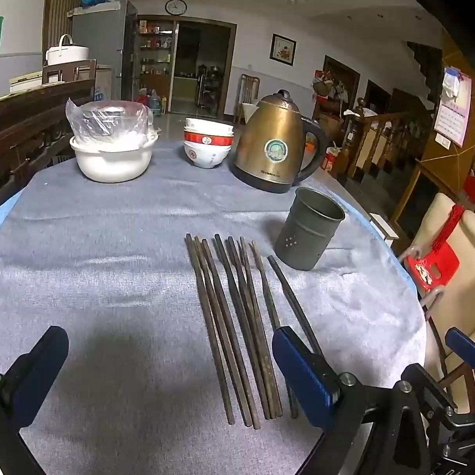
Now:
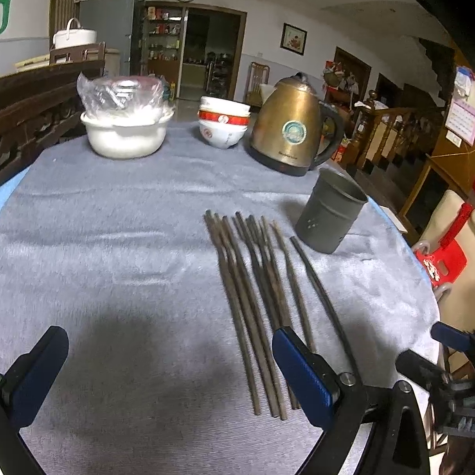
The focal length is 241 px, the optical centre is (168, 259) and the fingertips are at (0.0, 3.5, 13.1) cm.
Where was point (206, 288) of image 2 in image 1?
[184, 308]
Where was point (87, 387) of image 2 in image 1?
[77, 398]
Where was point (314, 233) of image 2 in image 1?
[293, 251]
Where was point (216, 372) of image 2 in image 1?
[192, 386]
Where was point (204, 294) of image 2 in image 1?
[183, 315]
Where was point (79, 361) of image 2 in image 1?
[69, 375]
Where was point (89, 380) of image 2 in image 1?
[79, 392]
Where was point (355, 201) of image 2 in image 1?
[331, 220]
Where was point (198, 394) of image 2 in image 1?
[176, 406]
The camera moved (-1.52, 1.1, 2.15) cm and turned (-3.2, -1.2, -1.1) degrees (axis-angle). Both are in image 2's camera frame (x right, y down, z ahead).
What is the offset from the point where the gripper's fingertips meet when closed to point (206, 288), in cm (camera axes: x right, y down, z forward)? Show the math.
In image 1: (184, 308)
Lens distortion: small
Without the rotation = (184, 308) rotated by (3.2, 1.2, 1.1) degrees = (188, 295)
Parallax in x = 188 - 206 = -18 px
Pixels from centre = 188 - 168 = 20 px
Depth = (focal length * move right - pixels from centre * move ahead) / parallax = (241 * (-1.52) - 20 * 2.15) / (-18) = (-366.32 - 43) / (-18) = -409.32 / (-18) = 22.7 cm
Right of the camera = (x - centre x) * depth / focal length = (206 - 168) * 22.7 / 241 = 3.6 cm
Down from the camera = (y - centre y) * depth / focal length = (288 - 259) * 22.7 / 241 = 2.7 cm
Offset = (right, down, depth) - fingertips = (3.6, 2.7, 22.7) - (0.0, 3.5, 13.1) = (3.6, -0.8, 9.6) cm
If I closed now, would that point be between the fingertips? no
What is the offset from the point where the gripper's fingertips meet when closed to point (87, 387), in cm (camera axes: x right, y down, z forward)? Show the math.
In image 1: (77, 398)
Lens distortion: too large to triangulate
Estimated depth ~ 16.0 cm
Right of the camera ~ -6.3 cm
Down from the camera ~ 10.0 cm
Offset = (right, down, depth) - fingertips = (-6.3, 10.0, 16.0) - (0.0, 3.5, 13.1) = (-6.3, 6.5, 2.9) cm
If I closed now, would that point be between the fingertips? no
